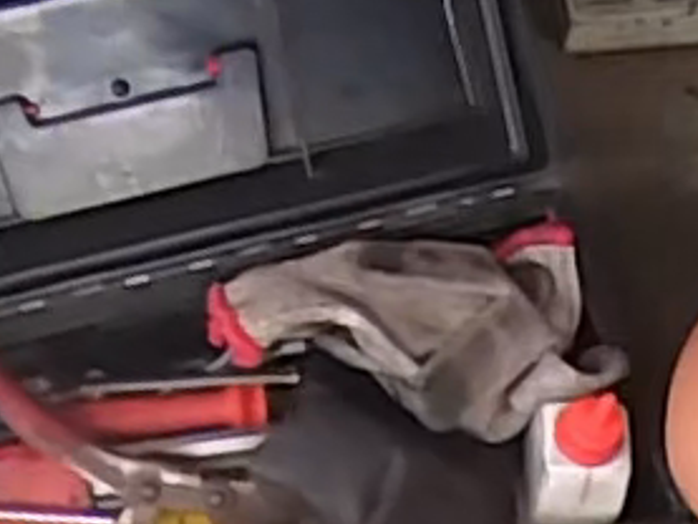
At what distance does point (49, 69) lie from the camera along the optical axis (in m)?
0.700

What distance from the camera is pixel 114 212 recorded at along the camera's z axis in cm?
67.8

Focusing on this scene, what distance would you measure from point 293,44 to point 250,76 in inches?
1.03

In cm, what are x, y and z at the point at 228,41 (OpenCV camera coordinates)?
(-6.0, -10.9, 69.3)

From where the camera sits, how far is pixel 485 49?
2.337ft

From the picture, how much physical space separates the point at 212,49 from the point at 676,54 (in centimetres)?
27.2

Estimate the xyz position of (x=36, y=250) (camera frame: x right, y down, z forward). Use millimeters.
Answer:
(-150, -5, 669)

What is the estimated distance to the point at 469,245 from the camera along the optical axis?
2.136ft

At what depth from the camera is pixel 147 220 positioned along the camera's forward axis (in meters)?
0.675

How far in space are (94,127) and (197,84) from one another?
5.5 centimetres

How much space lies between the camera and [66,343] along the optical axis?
0.654 metres

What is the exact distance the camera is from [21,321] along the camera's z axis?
640 mm

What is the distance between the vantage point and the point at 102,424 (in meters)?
0.653

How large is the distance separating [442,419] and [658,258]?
19.4cm

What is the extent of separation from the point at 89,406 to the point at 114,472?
49 millimetres

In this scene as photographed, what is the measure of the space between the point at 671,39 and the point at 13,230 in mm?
380

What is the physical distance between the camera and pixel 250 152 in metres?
0.690

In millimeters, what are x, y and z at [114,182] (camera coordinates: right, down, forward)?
(-114, -39, 680)
